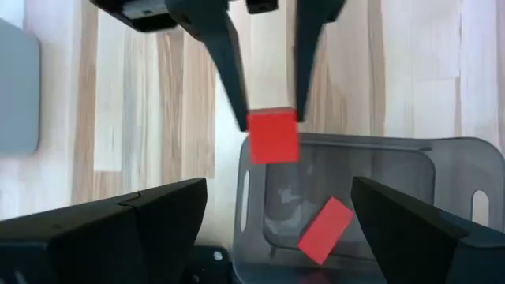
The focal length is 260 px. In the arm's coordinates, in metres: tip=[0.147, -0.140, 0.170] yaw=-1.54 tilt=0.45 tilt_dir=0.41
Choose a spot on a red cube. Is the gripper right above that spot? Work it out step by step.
Red cube: at (273, 136)
Spot straight below the gripper: (293, 171)
Gap right in the picture: about -0.007 m
Gap up in the picture: about 0.027 m
Picture right, in the arm's axes = (cos(yaw), sin(yaw)) = (cos(-1.54), sin(-1.54)) = (0.031, -1.000)
Picture up, in the arm's axes = (-sin(yaw), cos(yaw)) = (1.000, 0.031)
Move = gap right * picture right + gap up * picture up = -0.007 * (0.031, -1.000) + 0.027 * (1.000, 0.031) = (0.027, 0.008) m
New position = tip + move = (0.147, -0.140) + (0.027, 0.008) = (0.174, -0.132) m
Distance to move = sqrt(0.027^2 + 0.008^2) = 0.028 m
Lined up (within 0.02 m)? 0.028 >= 0.02, so no
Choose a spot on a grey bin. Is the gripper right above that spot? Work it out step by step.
Grey bin: at (442, 161)
Spot straight below the gripper: (293, 171)
Gap right in the picture: about 0.151 m
Gap up in the picture: about 0.011 m
Picture right, in the arm's axes = (cos(yaw), sin(yaw)) = (cos(-1.54), sin(-1.54)) = (0.031, -1.000)
Picture up, in the arm's axes = (-sin(yaw), cos(yaw)) = (1.000, 0.031)
Move = gap right * picture right + gap up * picture up = 0.151 * (0.031, -1.000) + 0.011 * (1.000, 0.031) = (0.016, -0.151) m
New position = tip + move = (0.147, -0.140) + (0.016, -0.151) = (0.163, -0.291) m
Distance to move = sqrt(0.016^2 + (-0.151)^2) = 0.152 m
Lined up (within 0.02 m)? 0.152 >= 0.02, so no
